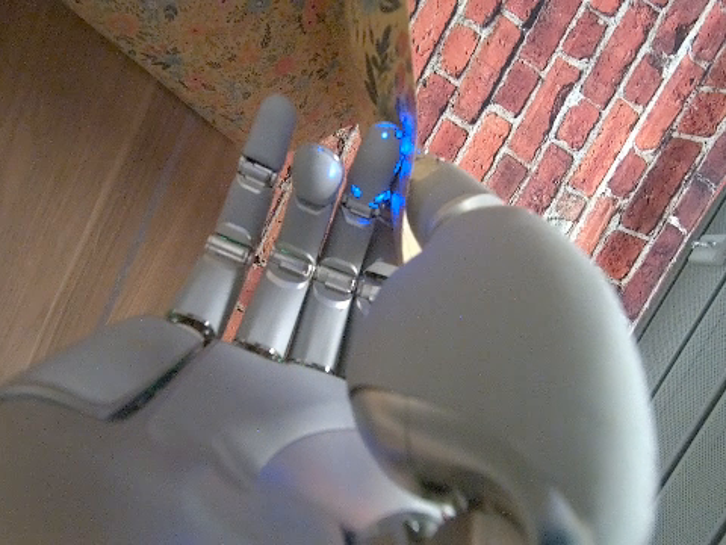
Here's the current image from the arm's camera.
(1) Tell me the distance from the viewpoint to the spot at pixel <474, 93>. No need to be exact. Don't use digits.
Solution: sixty-eight centimetres
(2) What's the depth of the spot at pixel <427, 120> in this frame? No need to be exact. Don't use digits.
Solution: sixty-eight centimetres
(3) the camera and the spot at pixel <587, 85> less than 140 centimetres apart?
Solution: yes
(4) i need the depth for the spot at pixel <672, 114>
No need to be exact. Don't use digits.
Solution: seventy-one centimetres
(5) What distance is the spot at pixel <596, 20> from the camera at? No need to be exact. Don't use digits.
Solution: sixty-nine centimetres
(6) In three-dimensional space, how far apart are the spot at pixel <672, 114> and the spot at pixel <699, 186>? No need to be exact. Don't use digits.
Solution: fourteen centimetres
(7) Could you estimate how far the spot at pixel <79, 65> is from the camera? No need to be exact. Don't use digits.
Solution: twenty-six centimetres
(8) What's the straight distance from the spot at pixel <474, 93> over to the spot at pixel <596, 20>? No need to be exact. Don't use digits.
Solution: twenty-six centimetres
